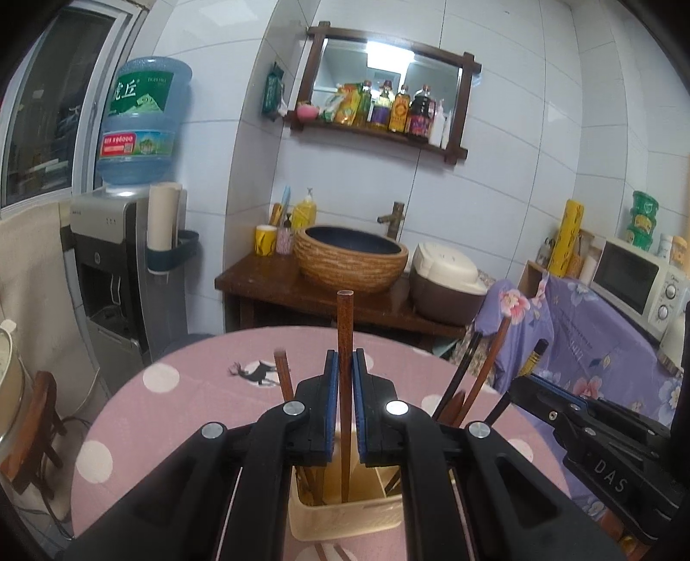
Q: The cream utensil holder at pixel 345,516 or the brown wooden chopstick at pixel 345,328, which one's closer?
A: The brown wooden chopstick is closest.
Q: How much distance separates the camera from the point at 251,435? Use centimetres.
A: Its depth is about 6.3 centimetres.
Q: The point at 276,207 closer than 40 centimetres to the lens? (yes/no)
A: No
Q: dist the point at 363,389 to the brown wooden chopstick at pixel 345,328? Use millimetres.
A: 35 millimetres or so.
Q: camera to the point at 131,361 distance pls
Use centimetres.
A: Depth: 61.4 centimetres.
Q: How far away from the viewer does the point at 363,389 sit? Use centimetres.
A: 8.7 centimetres from the camera.
